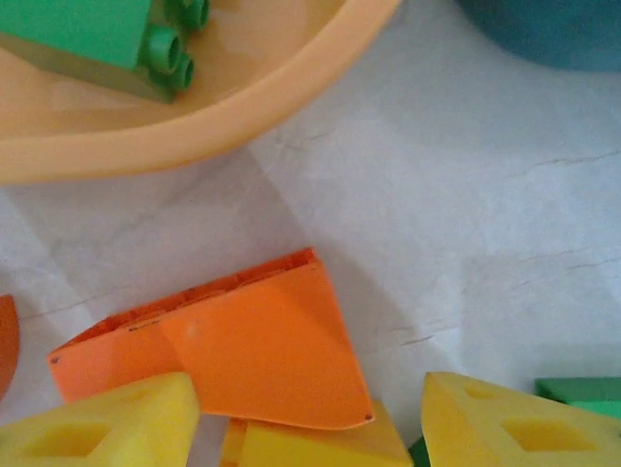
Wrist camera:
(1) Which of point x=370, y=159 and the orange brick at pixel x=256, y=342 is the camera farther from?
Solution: Probably point x=370, y=159.
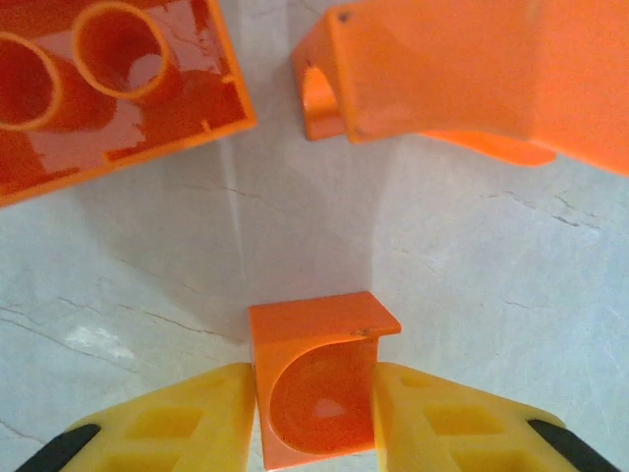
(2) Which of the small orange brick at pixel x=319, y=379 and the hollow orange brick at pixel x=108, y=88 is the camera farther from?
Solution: Probably the small orange brick.
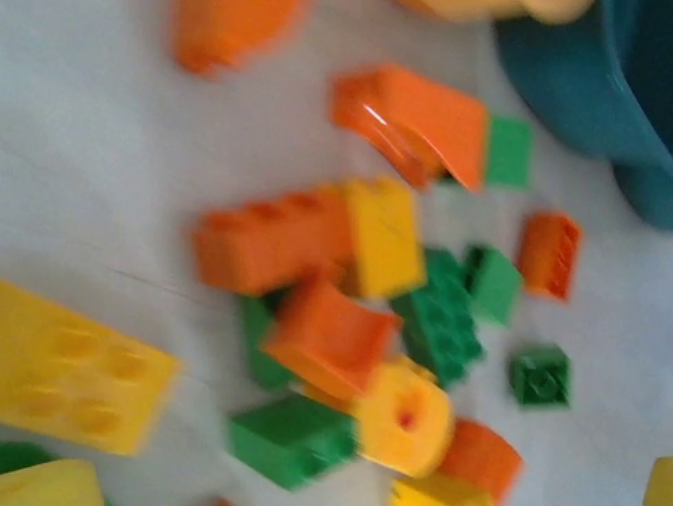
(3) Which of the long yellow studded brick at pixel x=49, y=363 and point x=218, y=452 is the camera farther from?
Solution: Probably point x=218, y=452.
